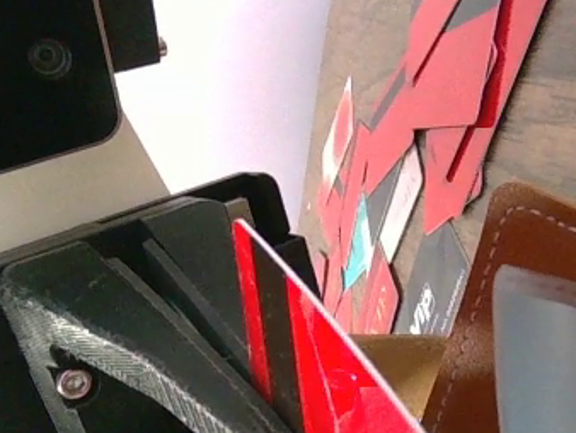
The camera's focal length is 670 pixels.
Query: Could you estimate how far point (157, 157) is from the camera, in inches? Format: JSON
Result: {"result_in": 27.4}
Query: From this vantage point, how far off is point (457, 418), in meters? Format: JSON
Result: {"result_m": 0.113}
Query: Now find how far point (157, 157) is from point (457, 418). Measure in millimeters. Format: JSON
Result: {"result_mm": 611}
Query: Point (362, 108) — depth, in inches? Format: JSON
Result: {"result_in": 16.7}
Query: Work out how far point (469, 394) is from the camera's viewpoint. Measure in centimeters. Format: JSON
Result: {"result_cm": 11.1}
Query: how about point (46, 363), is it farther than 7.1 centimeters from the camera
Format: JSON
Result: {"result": true}
